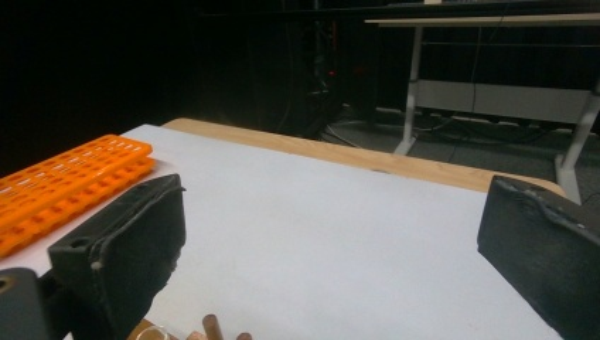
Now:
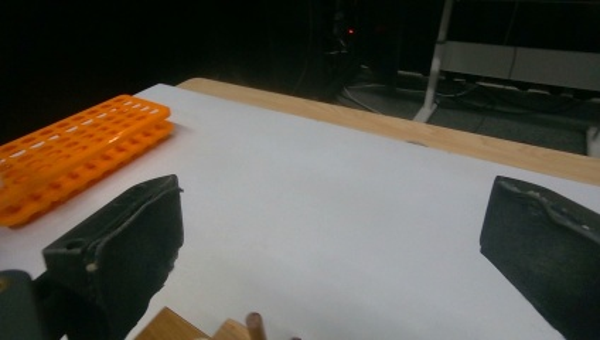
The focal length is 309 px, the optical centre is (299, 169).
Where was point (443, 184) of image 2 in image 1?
[399, 206]
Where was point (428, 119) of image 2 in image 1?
[407, 152]
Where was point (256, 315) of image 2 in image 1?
[212, 316]
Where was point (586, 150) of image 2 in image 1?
[556, 177]
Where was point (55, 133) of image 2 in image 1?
[42, 171]
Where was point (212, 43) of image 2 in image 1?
[200, 86]
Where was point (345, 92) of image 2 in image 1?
[329, 129]
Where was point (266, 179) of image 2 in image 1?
[239, 207]
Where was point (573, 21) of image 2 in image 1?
[529, 61]
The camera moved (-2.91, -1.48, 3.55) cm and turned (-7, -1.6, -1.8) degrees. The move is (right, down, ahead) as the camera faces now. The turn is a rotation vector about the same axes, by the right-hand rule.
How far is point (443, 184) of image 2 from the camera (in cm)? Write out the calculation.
Match in image 1: (399, 206)
Lens distortion: small
Without the rotation = (399, 206) rotated by (7, 1.6, 1.8) degrees = (407, 172)
Disparity in x = 407 - 443 = -36 px
Pixels from centre = 407 - 299 = 108 px
Depth = (focal length * move right - pixels from centre * move ahead) / disparity = (309 * (-2.91) - 108 * 3.55) / (-36) = (-899.19 - 383.4) / (-36) = -1282.59 / (-36) = 35.6 cm
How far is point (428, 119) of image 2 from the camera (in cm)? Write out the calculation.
Match in image 1: (407, 152)
Lens distortion: small
Without the rotation = (407, 152) rotated by (7, 1.6, 1.8) degrees = (419, 117)
Disparity in x = 419 - 428 = -9 px, too small to triangulate
Depth ≈ 166.9 cm
